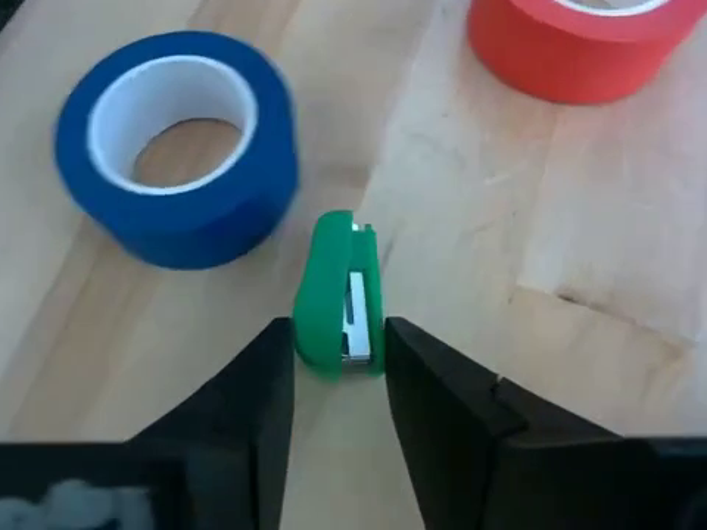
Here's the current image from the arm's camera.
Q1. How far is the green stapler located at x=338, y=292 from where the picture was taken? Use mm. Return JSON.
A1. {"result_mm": 108}

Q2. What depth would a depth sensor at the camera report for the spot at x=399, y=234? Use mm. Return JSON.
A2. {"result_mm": 131}

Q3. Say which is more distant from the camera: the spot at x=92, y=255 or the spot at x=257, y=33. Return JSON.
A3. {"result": "spot at x=257, y=33"}

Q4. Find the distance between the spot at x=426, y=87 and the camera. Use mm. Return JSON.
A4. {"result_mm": 149}

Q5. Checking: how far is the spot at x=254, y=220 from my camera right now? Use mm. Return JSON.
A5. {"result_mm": 117}

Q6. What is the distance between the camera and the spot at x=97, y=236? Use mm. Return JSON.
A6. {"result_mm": 126}

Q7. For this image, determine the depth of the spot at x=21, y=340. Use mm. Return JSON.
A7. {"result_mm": 114}

